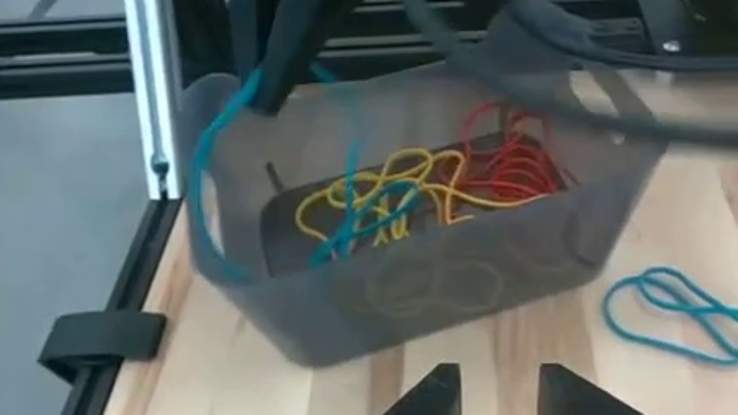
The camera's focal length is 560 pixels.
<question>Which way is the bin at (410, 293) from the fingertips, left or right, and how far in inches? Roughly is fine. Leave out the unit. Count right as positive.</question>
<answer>-1</answer>
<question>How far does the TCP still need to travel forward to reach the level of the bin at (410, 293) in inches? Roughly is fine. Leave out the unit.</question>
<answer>5</answer>
